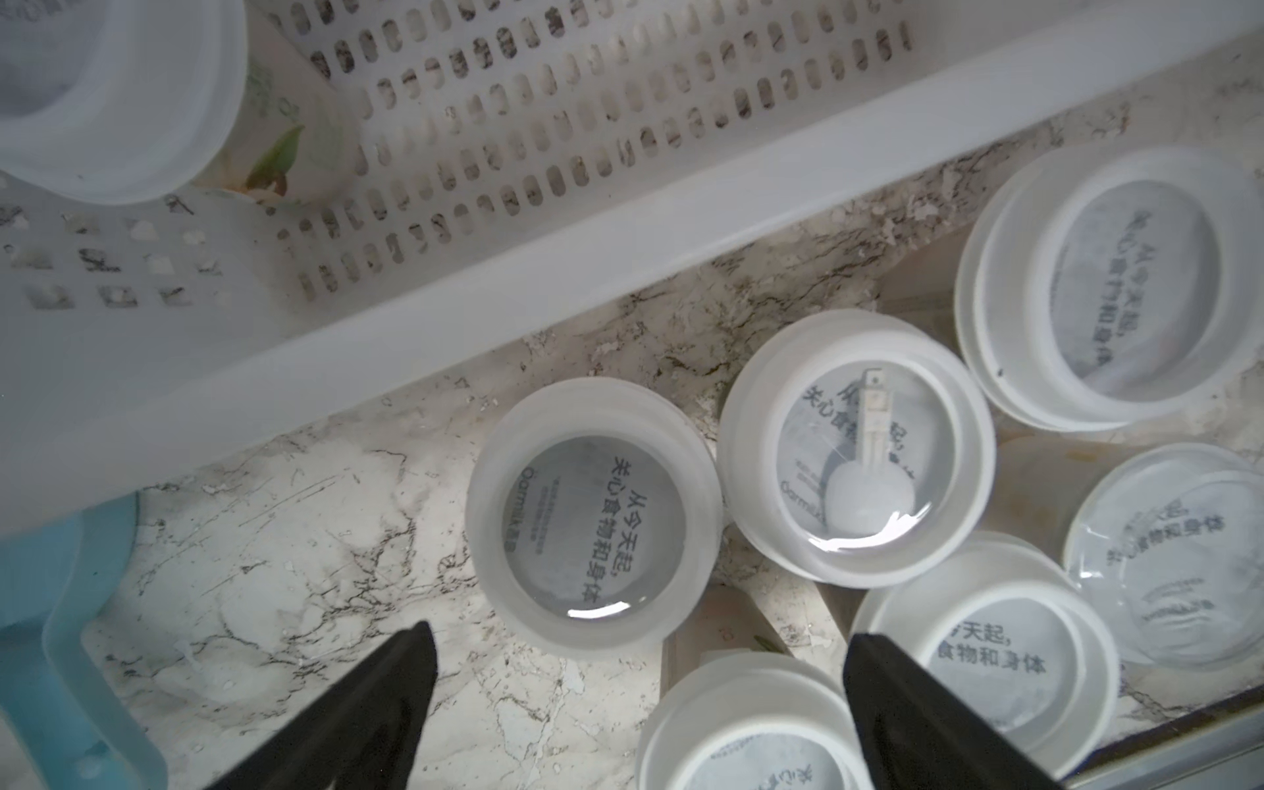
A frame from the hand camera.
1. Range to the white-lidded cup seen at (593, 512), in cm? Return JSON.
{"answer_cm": 11.3}
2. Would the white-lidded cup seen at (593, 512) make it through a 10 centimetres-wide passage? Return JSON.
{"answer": true}
